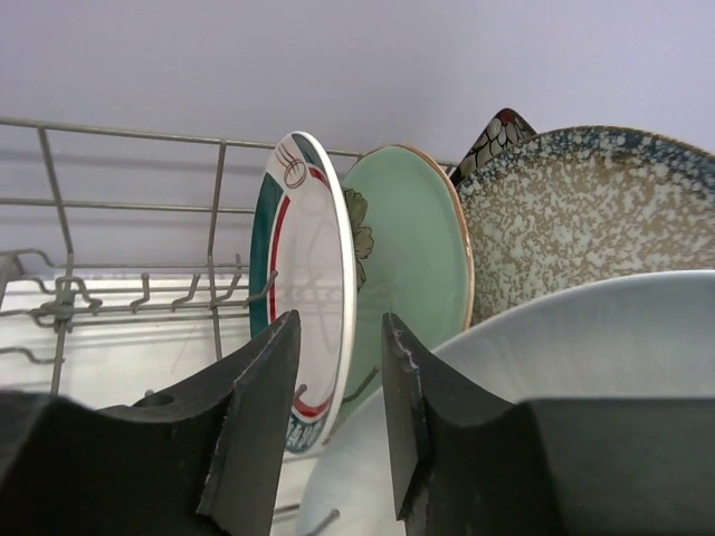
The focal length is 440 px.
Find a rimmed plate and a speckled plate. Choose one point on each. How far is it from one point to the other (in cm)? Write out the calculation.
Rimmed plate: at (302, 239), depth ~ 29.5 cm
Speckled plate: at (579, 206), depth ~ 24.6 cm
Difference in the image plane ~ 16.3 cm
Depth difference = 29.5 - 24.6 = 4.9 cm
Straight-line distance = sqrt(difference in the image plane**2 + depth difference**2) = sqrt(16.3**2 + 4.9**2) = 17.0 cm
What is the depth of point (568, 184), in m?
0.25
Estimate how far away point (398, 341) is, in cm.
11.4
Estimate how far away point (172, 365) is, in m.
0.34
